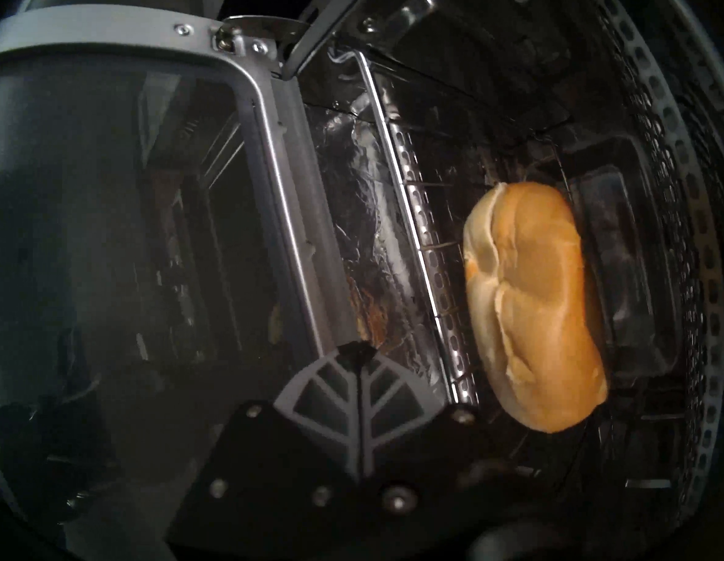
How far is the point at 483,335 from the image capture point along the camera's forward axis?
108mm

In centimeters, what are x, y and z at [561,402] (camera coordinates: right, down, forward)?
(6.8, 4.1, 9.3)

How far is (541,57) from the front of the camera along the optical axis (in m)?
0.164

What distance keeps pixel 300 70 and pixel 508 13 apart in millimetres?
111

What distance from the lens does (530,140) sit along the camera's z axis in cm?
30.8

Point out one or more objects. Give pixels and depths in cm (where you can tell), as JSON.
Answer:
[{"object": "wire rack", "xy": [425, 276]}, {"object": "golden bagel", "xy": [532, 308], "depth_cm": 9.0}]

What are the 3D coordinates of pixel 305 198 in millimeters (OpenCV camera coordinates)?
(-27, -39, 138)

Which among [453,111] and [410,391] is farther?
[453,111]

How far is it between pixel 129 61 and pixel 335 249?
0.124m

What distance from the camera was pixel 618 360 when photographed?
29.8 centimetres

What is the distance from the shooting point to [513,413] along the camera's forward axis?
0.108 metres

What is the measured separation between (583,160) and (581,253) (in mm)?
292

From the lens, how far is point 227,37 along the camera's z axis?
12.3 centimetres

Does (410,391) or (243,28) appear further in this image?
(243,28)

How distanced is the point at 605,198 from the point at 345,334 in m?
0.332

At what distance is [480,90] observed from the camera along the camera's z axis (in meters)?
0.198

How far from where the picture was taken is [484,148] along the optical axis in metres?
0.295

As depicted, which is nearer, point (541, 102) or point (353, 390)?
point (353, 390)
